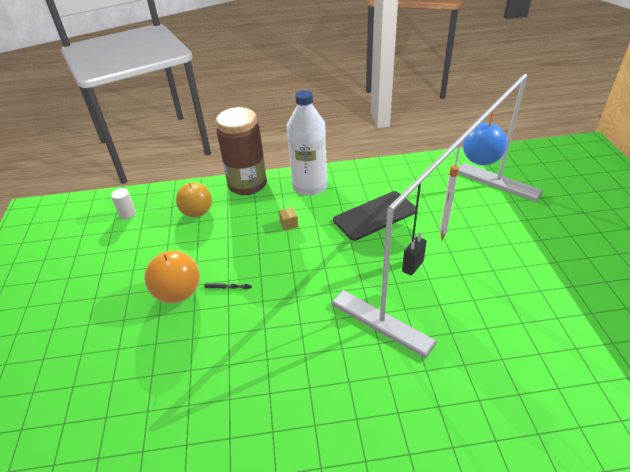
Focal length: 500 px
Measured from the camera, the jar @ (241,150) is 894 millimetres away.
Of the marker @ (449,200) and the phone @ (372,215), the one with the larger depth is the phone.
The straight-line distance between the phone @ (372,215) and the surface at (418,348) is 290 millimetres.
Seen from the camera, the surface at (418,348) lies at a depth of 681 millimetres.
